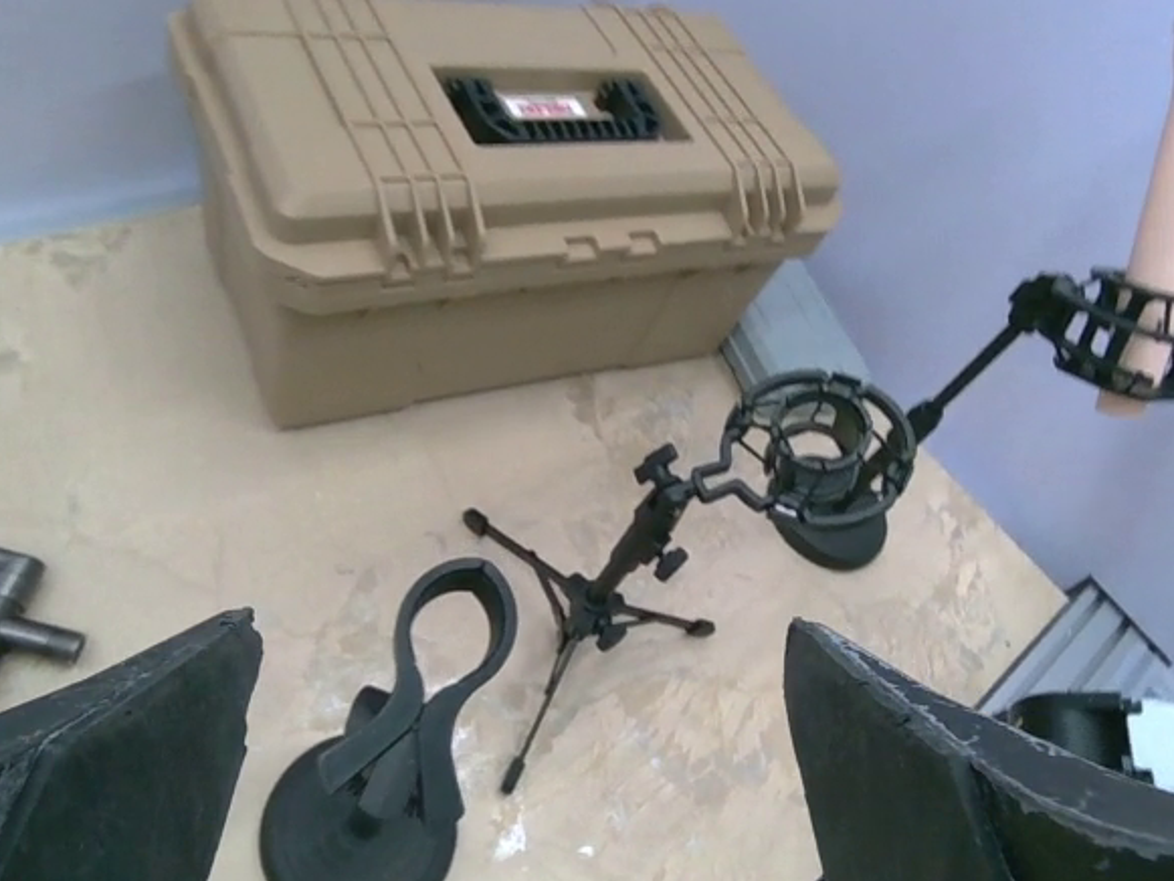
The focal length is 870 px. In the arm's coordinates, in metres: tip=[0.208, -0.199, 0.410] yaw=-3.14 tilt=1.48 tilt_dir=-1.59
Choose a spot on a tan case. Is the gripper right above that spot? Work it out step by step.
Tan case: pixel (445, 263)
Going straight down, the gripper lands: below the picture
Gap right in the picture: about -0.005 m
Gap up in the picture: about 0.339 m
Picture right, in the arm's axes = (cos(yaw), sin(yaw)) = (cos(-3.14), sin(-3.14)) = (-1.000, -0.002)
Picture up, in the arm's axes = (-sin(yaw), cos(yaw)) = (0.002, -1.000)
Move = gap right * picture right + gap up * picture up = -0.005 * (-1.000, -0.002) + 0.339 * (0.002, -1.000) = (0.006, -0.339) m
Target = tip + move = (0.208, -0.199) + (0.006, -0.339) = (0.214, -0.538) m
Length of the move = sqrt(0.006^2 + (-0.339)^2) = 0.339 m
Lined up (within 0.02 m)? 0.339 >= 0.02, so no
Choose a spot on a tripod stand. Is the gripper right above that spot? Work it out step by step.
Tripod stand: pixel (595, 611)
Going straight down, the gripper lands: below the picture
Gap right in the picture: about 0.122 m
Gap up in the picture: about 0.197 m
Picture right, in the arm's axes = (cos(yaw), sin(yaw)) = (cos(-3.14), sin(-3.14)) = (-1.000, -0.002)
Picture up, in the arm's axes = (-sin(yaw), cos(yaw)) = (0.002, -1.000)
Move = gap right * picture right + gap up * picture up = 0.122 * (-1.000, -0.002) + 0.197 * (0.002, -1.000) = (-0.122, -0.197) m
Target = tip + move = (0.208, -0.199) + (-0.122, -0.197) = (0.086, -0.396) m
Length of the move = sqrt((-0.122)^2 + (-0.197)^2) = 0.232 m
Lined up (within 0.02 m)? 0.232 >= 0.02, so no
